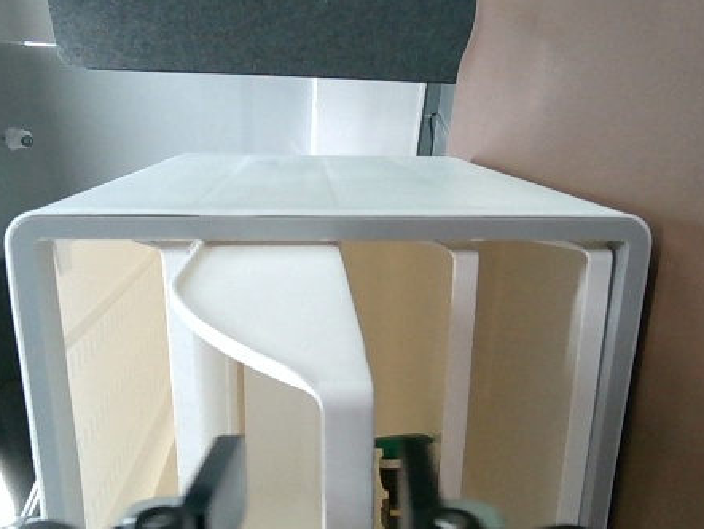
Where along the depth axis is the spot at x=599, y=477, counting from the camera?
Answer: Maybe 32 cm.
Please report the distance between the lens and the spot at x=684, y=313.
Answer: The spot at x=684, y=313 sits about 27 cm away.
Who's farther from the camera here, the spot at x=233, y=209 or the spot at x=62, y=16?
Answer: I think the spot at x=62, y=16.
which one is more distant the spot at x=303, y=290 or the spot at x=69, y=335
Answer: It would be the spot at x=69, y=335.
